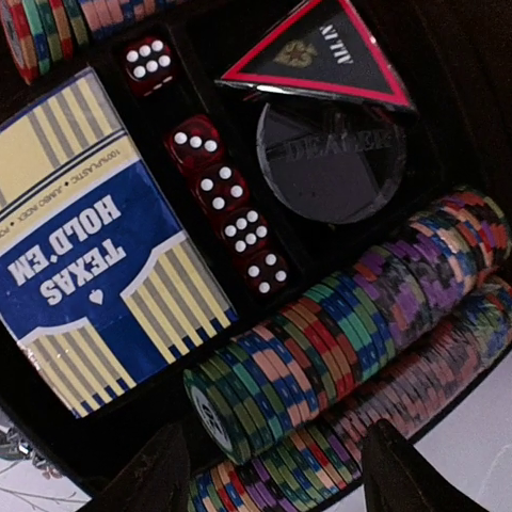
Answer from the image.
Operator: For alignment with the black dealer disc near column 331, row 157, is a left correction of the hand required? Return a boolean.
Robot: false
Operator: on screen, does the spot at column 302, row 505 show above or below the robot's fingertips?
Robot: below
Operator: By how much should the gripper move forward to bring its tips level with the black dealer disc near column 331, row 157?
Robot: ~0.070 meters
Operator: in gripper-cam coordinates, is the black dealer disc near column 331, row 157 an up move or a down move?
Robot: up
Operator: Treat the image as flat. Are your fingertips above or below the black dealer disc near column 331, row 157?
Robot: below
